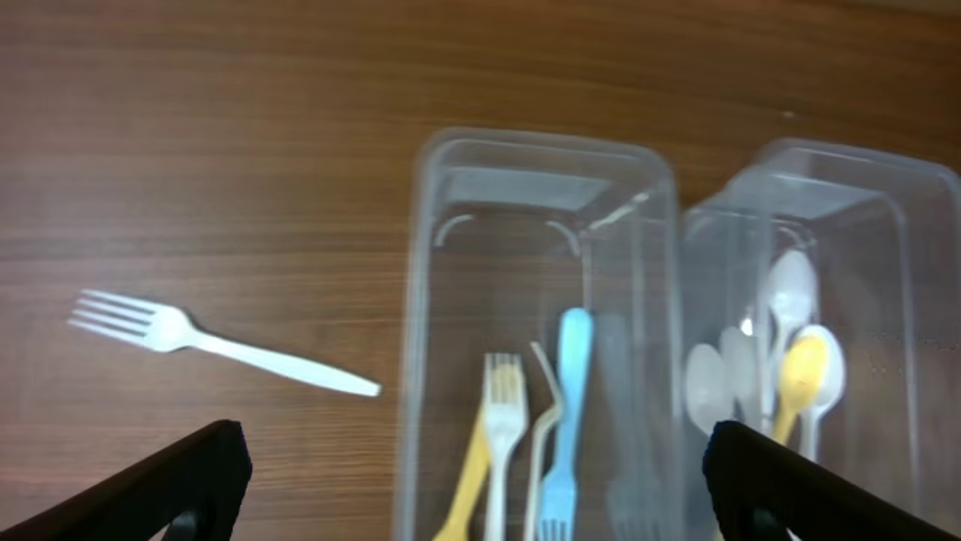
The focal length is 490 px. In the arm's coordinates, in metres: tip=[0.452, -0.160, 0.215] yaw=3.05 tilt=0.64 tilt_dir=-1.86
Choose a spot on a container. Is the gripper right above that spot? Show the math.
Container: pixel (545, 211)
Spot straight below the gripper: (427, 381)
Error right in the picture ≈ 0.080 m
Error up in the picture ≈ 0.119 m
Picture right, in the arm's axes = (cos(yaw), sin(yaw)) = (cos(3.05), sin(3.05)) = (-0.996, 0.091)
Picture up, in the arm's axes = (-sin(yaw), cos(yaw)) = (-0.091, -0.996)
Move = error right × picture right + error up × picture up = 0.080 × (-0.996, 0.091) + 0.119 × (-0.091, -0.996) = (-0.091, -0.111) m
Target = tip + move = (0.452, -0.160) + (-0.091, -0.111) = (0.361, -0.271) m
Distance to move = √((-0.091)² + (-0.111)²) = 0.144 m
Lined up (within 0.02 m)? 0.144 ≥ 0.02, so no
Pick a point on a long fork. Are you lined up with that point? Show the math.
Long fork: pixel (147, 323)
Spot straight below the gripper: (427, 381)
Error right in the picture ≈ -0.172 m
Error up in the picture ≈ 0.033 m
Picture right, in the arm's axes = (cos(yaw), sin(yaw)) = (cos(3.05), sin(3.05)) = (-0.996, 0.091)
Picture up, in the arm's axes = (-sin(yaw), cos(yaw)) = (-0.091, -0.996)
Move = error right × picture right + error up × picture up = -0.172 × (-0.996, 0.091) + 0.033 × (-0.091, -0.996) = (0.168, -0.049) m
Target = tip + move = (0.452, -0.160) + (0.168, -0.049) = (0.620, -0.209) m
Distance to move = √(0.168² + (-0.049)²) = 0.175 m
Lined up (within 0.02 m)? 0.175 ≥ 0.02, so no
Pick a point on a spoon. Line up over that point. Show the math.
Spoon: pixel (802, 377)
Spot straight below the gripper: (427, 381)
Error right in the picture ≈ 0.257 m
Error up in the picture ≈ 0.003 m
Picture right, in the arm's axes = (cos(yaw), sin(yaw)) = (cos(3.05), sin(3.05)) = (-0.996, 0.091)
Picture up, in the arm's axes = (-sin(yaw), cos(yaw)) = (-0.091, -0.996)
Move = error right × picture right + error up × picture up = 0.257 × (-0.996, 0.091) + 0.003 × (-0.091, -0.996) = (-0.256, 0.020) m
Target = tip + move = (0.452, -0.160) + (-0.256, 0.020) = (0.196, -0.140) m
Distance to move = √((-0.256)² + 0.020²) = 0.257 m
Lined up to begin with (within 0.02 m)? 0.257 ≥ 0.02, so no
